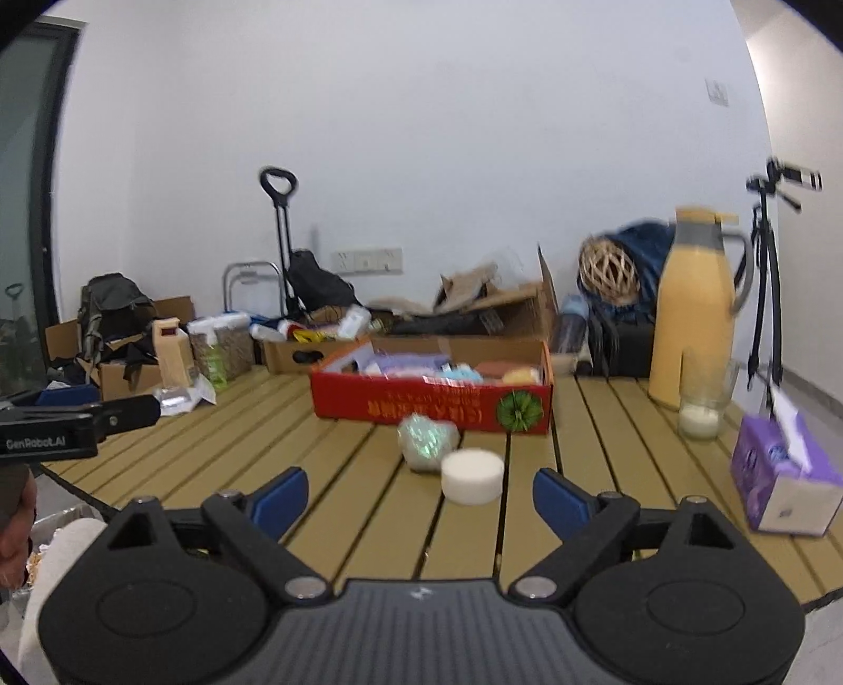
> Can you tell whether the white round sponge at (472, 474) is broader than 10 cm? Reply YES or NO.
NO.
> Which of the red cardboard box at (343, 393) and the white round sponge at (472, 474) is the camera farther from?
red cardboard box
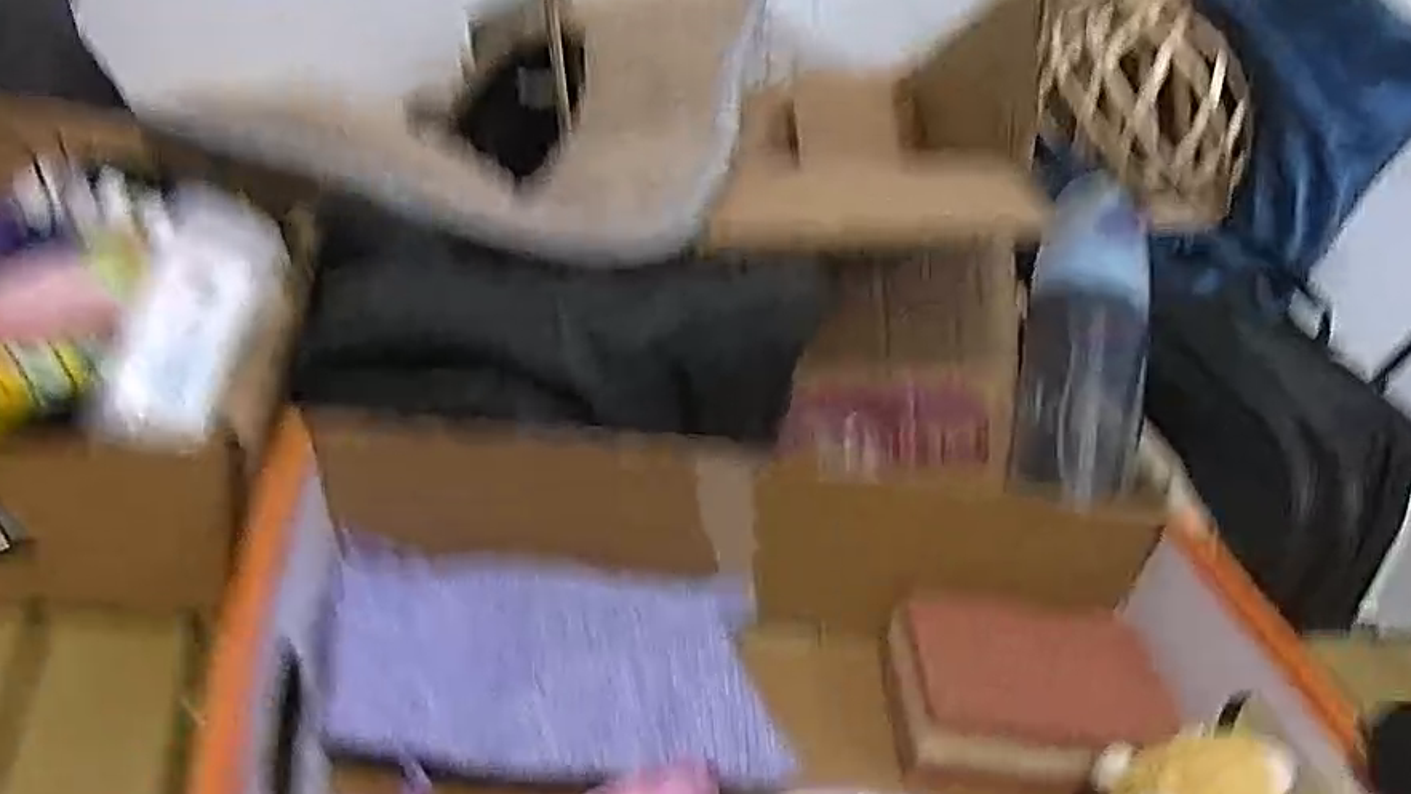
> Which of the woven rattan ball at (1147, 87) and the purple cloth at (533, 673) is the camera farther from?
woven rattan ball
